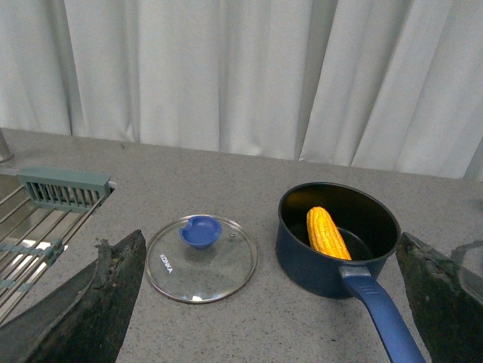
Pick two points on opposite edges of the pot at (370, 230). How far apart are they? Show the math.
Physical span ~ 13.0 cm
Opposite edges: (337, 298), (398, 224)
Span in pixels = sqrt((398 - 337)**2 + (298 - 224)**2) = 96 px
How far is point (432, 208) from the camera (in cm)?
60.4
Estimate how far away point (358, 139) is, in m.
0.693
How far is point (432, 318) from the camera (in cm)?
8.2
